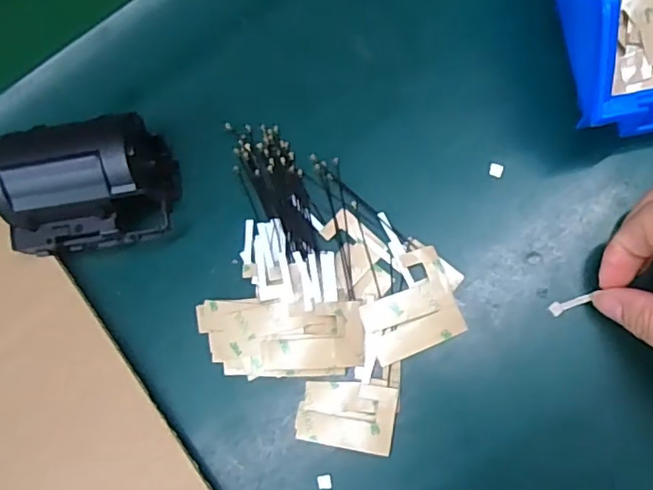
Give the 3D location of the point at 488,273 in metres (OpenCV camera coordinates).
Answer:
(0.074, 0.013, 0.251)

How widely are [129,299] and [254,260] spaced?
64 millimetres

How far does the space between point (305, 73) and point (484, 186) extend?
10.3cm

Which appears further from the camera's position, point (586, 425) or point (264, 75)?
point (264, 75)

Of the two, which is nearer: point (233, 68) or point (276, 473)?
point (276, 473)

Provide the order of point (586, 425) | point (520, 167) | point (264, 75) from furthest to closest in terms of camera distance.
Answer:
point (264, 75)
point (520, 167)
point (586, 425)

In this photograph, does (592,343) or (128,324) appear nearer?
(592,343)

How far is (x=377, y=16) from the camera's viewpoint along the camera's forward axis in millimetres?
288

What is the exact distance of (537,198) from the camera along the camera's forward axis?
0.26 m

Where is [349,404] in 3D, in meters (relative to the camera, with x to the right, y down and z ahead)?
(0.010, 0.071, 0.244)

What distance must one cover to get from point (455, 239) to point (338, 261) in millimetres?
54

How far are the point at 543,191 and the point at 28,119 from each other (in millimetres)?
233

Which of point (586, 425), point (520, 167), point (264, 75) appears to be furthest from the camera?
point (264, 75)

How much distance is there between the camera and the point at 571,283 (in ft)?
0.80

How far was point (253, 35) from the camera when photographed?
0.950ft

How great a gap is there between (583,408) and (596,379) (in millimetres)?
14

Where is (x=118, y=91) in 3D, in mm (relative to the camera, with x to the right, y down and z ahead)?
(-96, -70, 279)

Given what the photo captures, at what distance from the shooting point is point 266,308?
25.1 cm

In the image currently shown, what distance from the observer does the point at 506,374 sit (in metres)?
0.24

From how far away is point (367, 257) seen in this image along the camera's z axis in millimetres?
259

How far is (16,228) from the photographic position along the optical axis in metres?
0.26

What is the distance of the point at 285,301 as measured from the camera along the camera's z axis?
25.0cm

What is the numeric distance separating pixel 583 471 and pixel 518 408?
0.04 meters
